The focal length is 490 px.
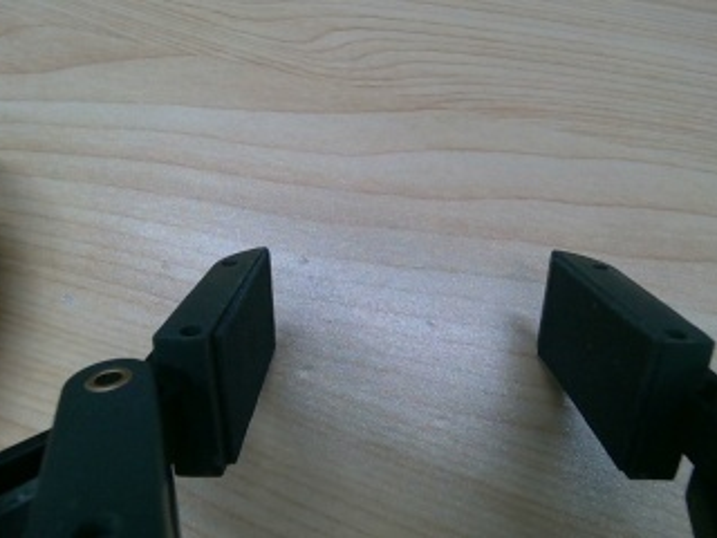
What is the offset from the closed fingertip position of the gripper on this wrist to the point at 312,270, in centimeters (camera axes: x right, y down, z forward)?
(-2.2, -0.6, 0.5)

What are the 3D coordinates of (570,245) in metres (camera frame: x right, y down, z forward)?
(0.053, -0.006, 0.120)

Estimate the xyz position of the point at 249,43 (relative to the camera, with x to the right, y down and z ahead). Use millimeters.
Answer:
(-35, -73, 158)

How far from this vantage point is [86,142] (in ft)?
0.451

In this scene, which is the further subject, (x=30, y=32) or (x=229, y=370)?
(x=30, y=32)

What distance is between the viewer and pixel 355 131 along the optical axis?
0.139 m

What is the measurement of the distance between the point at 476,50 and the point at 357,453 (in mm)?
128

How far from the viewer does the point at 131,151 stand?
136 millimetres

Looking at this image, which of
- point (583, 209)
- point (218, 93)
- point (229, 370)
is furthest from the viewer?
point (218, 93)

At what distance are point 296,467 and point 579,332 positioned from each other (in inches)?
2.31

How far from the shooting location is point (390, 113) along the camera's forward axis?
0.466 feet

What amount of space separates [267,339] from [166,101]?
9.0 centimetres

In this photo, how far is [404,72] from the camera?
0.150 metres

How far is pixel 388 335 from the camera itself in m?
0.109

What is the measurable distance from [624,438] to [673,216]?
0.261ft

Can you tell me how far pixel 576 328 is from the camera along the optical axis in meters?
0.081

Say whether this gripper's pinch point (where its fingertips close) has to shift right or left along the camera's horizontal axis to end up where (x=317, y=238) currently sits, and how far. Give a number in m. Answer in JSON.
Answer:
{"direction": "left", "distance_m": 0.021}

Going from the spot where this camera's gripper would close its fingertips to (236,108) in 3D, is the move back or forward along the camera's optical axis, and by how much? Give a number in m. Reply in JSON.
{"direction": "forward", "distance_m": 0.031}

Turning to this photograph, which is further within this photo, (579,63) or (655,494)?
(579,63)

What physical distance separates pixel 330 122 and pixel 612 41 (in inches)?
3.91

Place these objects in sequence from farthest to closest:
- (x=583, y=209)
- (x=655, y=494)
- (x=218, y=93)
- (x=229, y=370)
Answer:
(x=218, y=93)
(x=583, y=209)
(x=655, y=494)
(x=229, y=370)

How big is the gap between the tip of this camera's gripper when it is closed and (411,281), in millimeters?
5

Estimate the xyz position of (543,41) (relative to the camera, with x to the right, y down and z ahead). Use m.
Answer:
(0.061, -0.075, 0.158)

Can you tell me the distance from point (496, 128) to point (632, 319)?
0.086 m

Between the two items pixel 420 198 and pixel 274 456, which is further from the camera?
pixel 420 198

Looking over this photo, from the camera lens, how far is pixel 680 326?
0.214 ft

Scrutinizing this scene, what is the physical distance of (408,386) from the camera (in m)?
0.103
